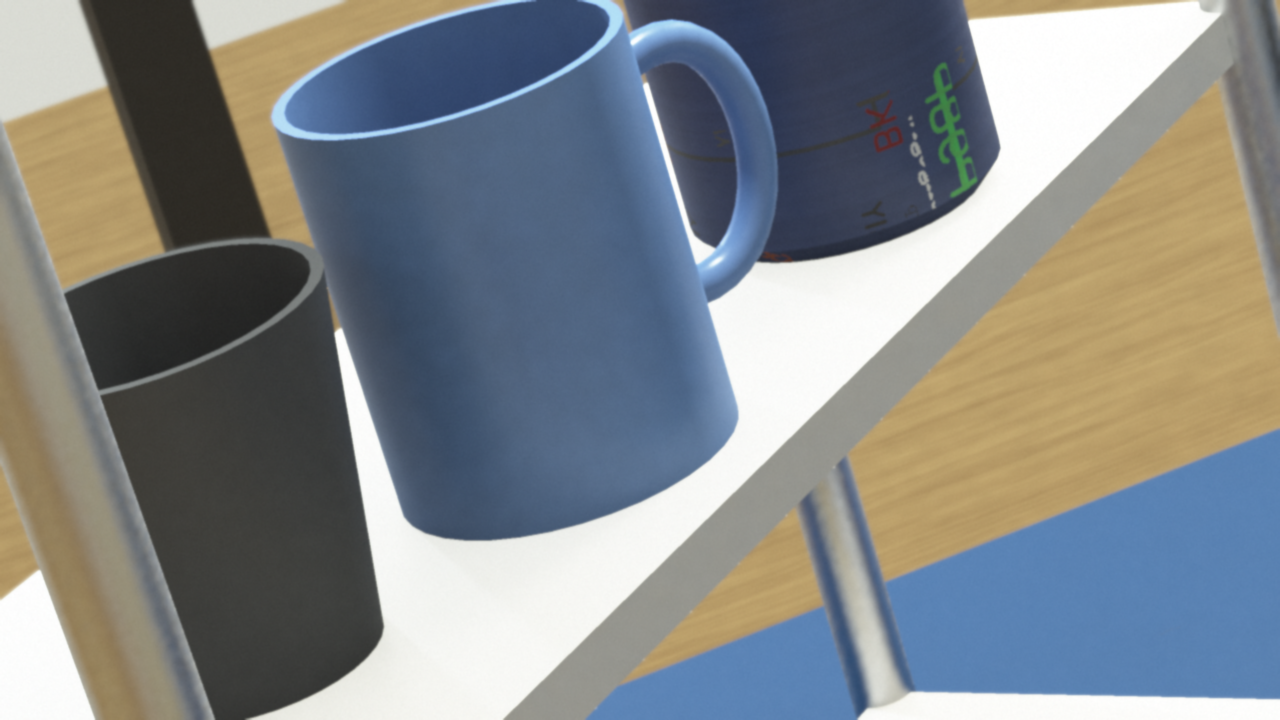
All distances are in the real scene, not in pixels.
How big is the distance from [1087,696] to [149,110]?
10.044 feet

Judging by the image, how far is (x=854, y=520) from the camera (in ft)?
4.33

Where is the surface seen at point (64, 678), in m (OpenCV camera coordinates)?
(-0.132, 0.073, 0.956)

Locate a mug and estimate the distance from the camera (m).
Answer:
(525, 258), 0.932 m

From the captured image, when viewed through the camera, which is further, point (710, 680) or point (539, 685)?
point (710, 680)

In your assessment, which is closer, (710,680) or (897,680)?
(897,680)

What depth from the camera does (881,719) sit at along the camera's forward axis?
133.3cm

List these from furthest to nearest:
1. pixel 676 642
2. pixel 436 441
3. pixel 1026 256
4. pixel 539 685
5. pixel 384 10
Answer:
1. pixel 384 10
2. pixel 676 642
3. pixel 1026 256
4. pixel 436 441
5. pixel 539 685

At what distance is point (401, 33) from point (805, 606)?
8.386 feet

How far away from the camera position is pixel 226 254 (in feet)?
3.07

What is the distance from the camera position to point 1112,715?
129.2 centimetres

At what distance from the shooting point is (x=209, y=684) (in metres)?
0.90

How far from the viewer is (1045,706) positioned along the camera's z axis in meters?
1.31

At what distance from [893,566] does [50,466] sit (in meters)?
2.82

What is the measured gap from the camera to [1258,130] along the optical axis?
1.17 m

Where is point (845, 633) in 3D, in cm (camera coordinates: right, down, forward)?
(6.6, 8.8, 133.3)

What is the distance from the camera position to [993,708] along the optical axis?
1.32 m

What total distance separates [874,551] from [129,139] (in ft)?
10.26
